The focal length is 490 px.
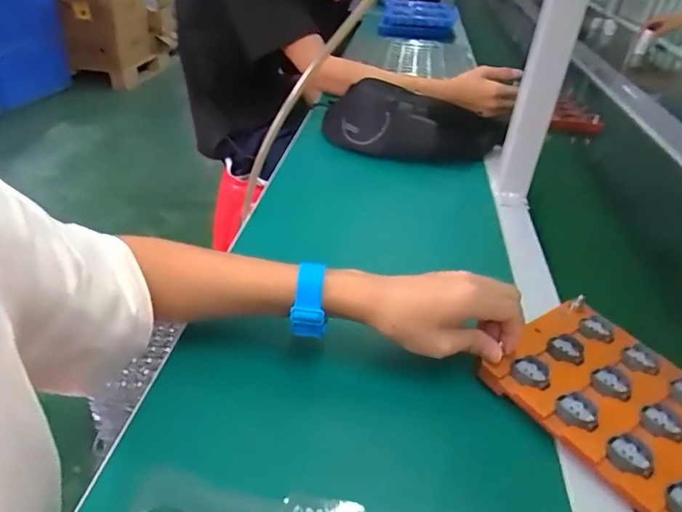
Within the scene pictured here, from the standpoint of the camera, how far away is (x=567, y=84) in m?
1.02

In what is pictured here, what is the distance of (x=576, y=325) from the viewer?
43.9cm

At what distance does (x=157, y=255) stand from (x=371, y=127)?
1.545ft

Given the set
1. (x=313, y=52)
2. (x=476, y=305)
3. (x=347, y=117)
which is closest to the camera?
(x=476, y=305)

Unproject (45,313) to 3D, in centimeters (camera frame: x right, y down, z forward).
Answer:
(-14.6, 2.8, 24.3)

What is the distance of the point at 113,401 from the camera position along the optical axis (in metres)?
0.94

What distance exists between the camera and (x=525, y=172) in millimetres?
738

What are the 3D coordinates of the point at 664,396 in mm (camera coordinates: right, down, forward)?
(252, 110, 384)

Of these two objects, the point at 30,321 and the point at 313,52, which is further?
the point at 313,52

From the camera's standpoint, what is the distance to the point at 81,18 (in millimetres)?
2398

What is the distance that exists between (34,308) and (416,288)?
0.25 metres

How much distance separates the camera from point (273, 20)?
112.1 cm

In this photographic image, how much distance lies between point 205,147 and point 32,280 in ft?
3.20

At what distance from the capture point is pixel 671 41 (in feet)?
5.66

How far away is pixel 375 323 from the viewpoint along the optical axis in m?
0.37

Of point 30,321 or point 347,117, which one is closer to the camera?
point 30,321

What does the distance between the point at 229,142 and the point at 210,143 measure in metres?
0.10

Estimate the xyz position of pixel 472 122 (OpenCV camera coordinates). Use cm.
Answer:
(20.7, -20.9, 77.4)

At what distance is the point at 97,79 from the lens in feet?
8.38

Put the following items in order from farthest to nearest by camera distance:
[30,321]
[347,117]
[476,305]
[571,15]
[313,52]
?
[313,52] → [347,117] → [571,15] → [476,305] → [30,321]

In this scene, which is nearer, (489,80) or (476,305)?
(476,305)

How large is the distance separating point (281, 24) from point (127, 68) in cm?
180.5

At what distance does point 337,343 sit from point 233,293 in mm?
99
